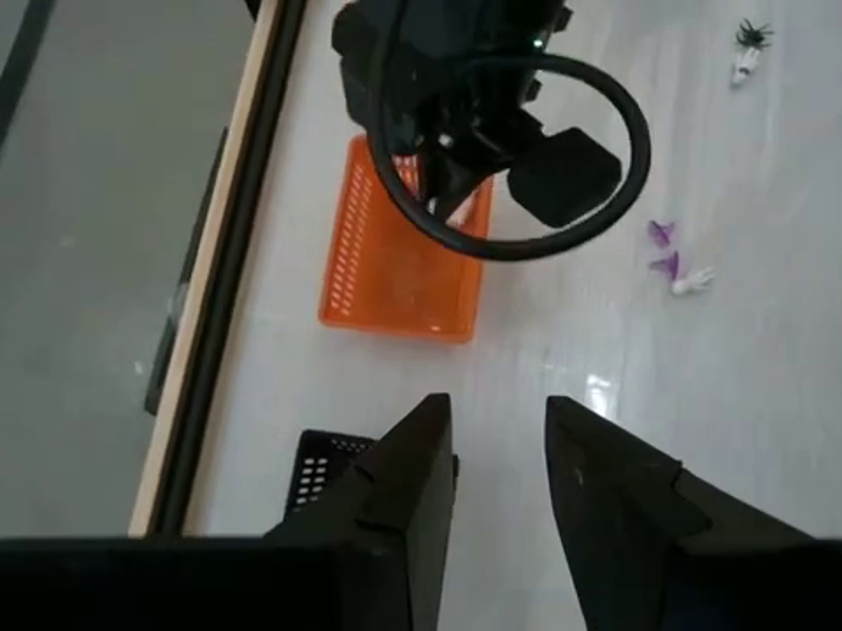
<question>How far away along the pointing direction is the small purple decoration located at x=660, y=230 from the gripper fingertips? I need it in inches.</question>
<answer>~14.7 in</answer>
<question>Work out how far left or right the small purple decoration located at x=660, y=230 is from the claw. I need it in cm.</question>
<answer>16.5 cm to the right</answer>
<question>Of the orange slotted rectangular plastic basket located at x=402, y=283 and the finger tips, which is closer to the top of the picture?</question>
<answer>The orange slotted rectangular plastic basket located at x=402, y=283</answer>
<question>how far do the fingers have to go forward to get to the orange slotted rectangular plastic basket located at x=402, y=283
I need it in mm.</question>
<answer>~355 mm</answer>
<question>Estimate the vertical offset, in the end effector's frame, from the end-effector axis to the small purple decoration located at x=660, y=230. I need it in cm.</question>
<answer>3.4 cm down</answer>
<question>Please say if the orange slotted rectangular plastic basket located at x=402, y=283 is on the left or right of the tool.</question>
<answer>Left</answer>
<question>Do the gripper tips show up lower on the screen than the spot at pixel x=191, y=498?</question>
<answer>No</answer>
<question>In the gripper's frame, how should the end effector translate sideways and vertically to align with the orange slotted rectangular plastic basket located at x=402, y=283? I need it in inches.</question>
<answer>1.9 in to the left, 2.9 in down</answer>
